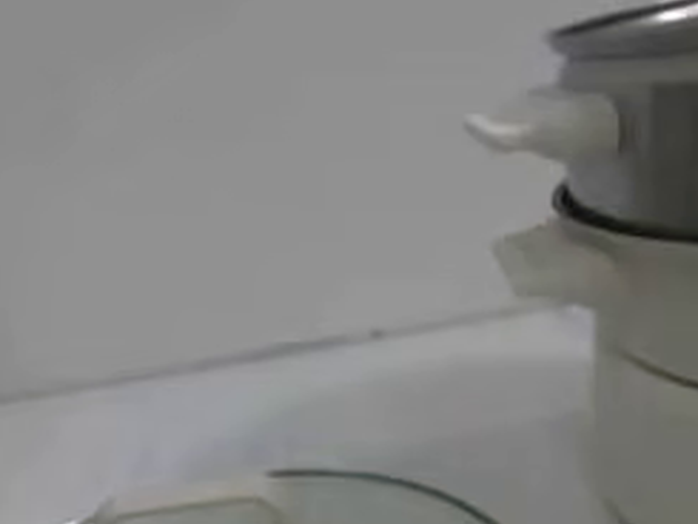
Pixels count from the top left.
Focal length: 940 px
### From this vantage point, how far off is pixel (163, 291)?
0.748 metres

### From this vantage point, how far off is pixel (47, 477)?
0.587 metres

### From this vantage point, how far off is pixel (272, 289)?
0.752 metres

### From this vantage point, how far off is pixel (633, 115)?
0.361 metres

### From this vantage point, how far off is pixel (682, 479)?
0.379 metres

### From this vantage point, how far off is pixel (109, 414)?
0.683 metres

